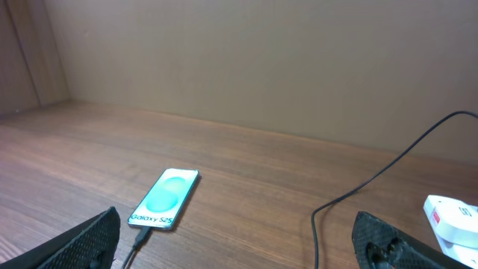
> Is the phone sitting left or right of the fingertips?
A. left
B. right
A.
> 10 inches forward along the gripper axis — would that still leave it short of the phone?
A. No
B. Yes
A.
